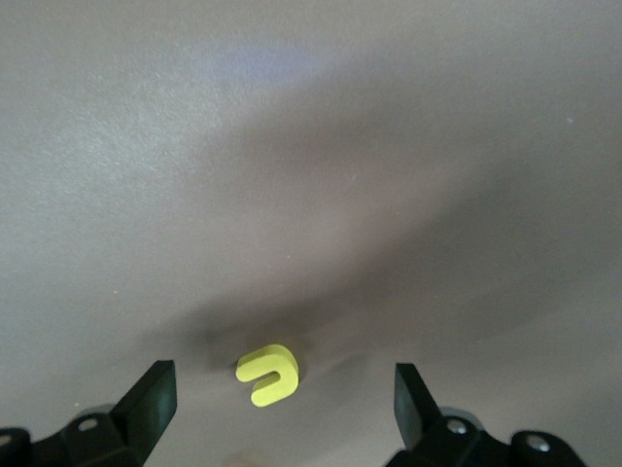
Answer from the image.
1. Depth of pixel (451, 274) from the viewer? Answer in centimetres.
Maybe 16.2 cm.
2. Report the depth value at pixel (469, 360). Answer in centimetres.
I'd say 17.3 cm.
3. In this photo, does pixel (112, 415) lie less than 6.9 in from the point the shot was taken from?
yes
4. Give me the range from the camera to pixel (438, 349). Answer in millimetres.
171 mm.
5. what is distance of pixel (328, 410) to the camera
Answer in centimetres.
17.7 cm from the camera.
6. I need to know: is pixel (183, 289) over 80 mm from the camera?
yes
